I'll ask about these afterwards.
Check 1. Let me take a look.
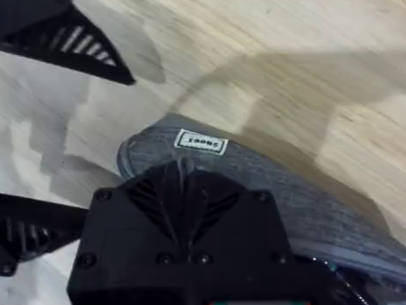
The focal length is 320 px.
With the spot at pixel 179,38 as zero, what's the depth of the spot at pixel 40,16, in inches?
-3.8
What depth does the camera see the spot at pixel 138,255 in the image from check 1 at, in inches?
5.1
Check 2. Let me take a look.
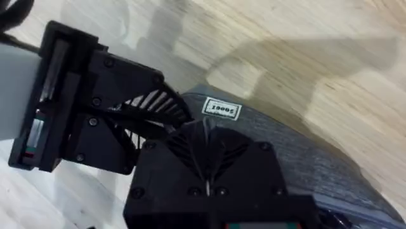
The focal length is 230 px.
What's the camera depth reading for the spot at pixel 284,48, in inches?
9.9
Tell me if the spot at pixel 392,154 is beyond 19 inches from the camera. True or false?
false
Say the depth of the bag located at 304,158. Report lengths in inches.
8.1
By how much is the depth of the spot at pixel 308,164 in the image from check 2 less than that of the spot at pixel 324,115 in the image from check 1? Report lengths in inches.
2.1
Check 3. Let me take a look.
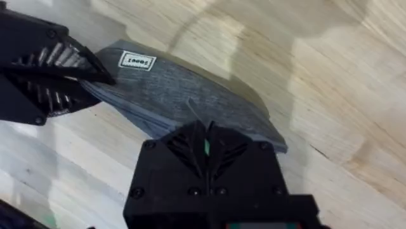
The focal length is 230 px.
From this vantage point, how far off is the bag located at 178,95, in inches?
9.1
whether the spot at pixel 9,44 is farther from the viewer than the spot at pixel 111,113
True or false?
false
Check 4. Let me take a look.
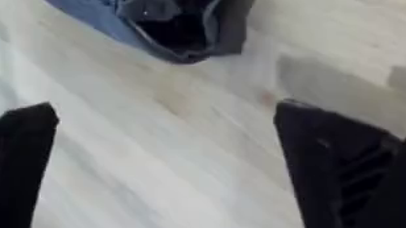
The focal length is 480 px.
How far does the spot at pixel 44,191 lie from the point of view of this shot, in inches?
20.6
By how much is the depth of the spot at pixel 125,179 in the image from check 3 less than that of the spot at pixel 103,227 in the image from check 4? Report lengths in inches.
4.8
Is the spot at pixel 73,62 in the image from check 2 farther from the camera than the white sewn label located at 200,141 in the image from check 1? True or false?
false
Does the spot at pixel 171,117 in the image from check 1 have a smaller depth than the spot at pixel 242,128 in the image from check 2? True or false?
false
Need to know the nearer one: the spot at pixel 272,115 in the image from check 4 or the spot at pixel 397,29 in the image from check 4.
spot at pixel 397,29 in the image from check 4
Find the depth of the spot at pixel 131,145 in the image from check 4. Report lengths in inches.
16.7
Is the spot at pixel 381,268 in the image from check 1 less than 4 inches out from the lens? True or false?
false
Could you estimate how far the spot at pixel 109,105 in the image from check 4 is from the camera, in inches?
17.0
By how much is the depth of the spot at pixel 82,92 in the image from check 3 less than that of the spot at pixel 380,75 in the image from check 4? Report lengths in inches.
2.4
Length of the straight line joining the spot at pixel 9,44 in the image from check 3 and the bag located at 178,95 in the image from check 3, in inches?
5.4
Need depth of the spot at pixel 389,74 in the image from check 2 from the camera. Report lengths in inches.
9.0
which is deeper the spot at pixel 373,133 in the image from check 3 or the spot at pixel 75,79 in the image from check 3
spot at pixel 373,133 in the image from check 3
